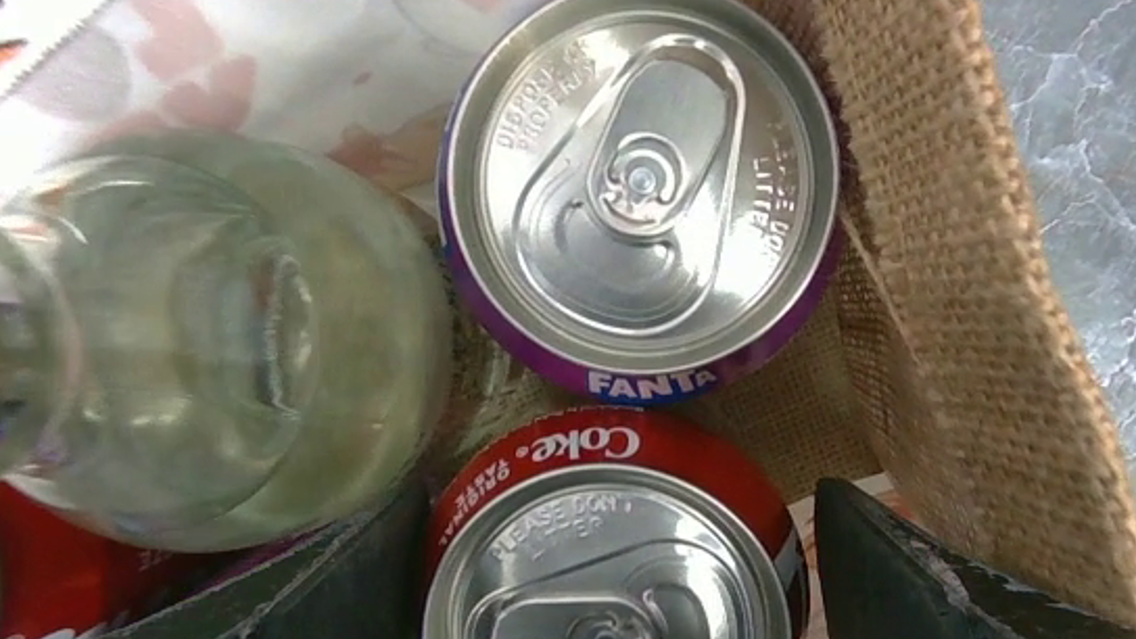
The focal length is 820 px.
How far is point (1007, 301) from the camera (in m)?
0.087
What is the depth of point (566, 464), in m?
0.118
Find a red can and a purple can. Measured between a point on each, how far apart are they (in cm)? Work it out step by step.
Red can: at (40, 585), depth: about 12.6 cm
Purple can: at (644, 172), depth: about 11.1 cm
Difference across the image: about 11.2 cm
Depth difference = 12.6 - 11.1 = 1.5 cm
Total distance = sqrt(difference across the image^2 + depth difference^2) = sqrt(11.2^2 + 1.5^2) = 11.3 cm
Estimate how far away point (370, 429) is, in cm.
11.2
